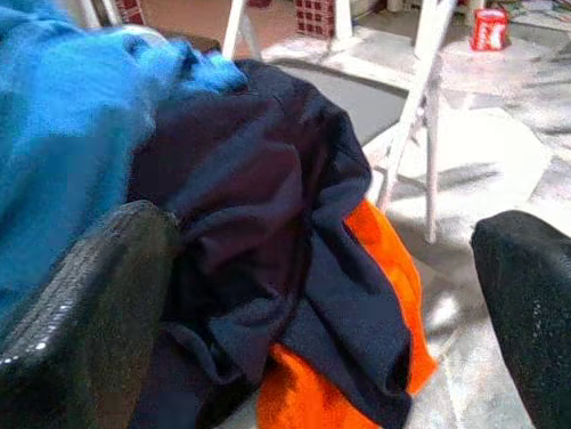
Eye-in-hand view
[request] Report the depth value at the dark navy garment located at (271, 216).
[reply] 22.4cm
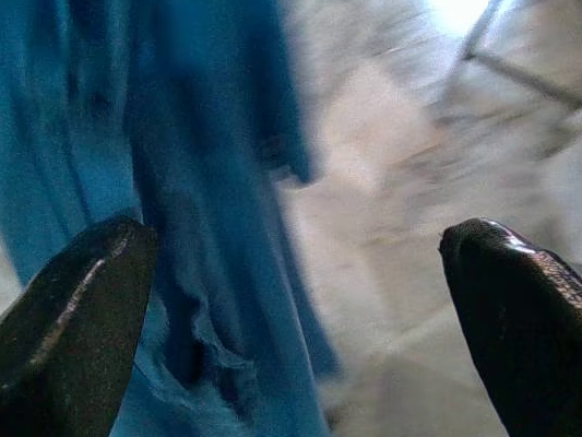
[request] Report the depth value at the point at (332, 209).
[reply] 87.7cm
